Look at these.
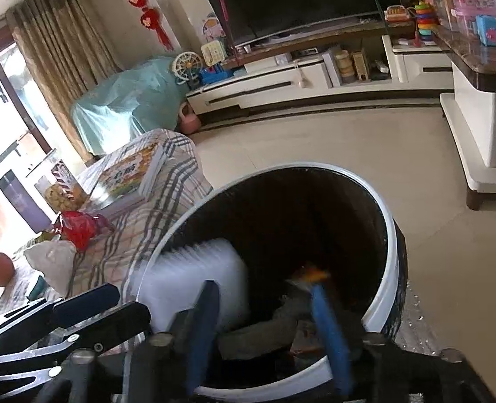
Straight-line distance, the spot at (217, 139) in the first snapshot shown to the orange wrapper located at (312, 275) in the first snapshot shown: 67.9 in.
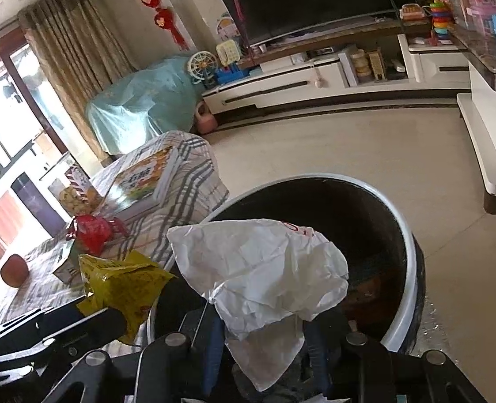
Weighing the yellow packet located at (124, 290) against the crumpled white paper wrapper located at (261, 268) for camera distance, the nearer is the crumpled white paper wrapper.
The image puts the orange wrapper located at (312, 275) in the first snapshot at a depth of 11.1 in.
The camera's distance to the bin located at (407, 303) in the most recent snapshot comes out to 4.4 in.
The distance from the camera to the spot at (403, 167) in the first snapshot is 36.7 in.
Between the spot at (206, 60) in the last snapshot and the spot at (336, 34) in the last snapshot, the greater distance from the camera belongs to the spot at (206, 60) in the last snapshot.
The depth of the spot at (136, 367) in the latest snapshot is 2.5 in.
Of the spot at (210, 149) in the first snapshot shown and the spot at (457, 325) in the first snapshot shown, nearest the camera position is the spot at (457, 325) in the first snapshot shown.
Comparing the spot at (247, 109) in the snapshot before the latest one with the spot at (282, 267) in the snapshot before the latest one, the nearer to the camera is the spot at (282, 267) in the snapshot before the latest one.
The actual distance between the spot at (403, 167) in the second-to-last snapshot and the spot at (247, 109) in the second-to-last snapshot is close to 49.2 in.
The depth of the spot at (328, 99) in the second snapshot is 61.0 in.
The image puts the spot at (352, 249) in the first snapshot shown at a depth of 9.7 in.
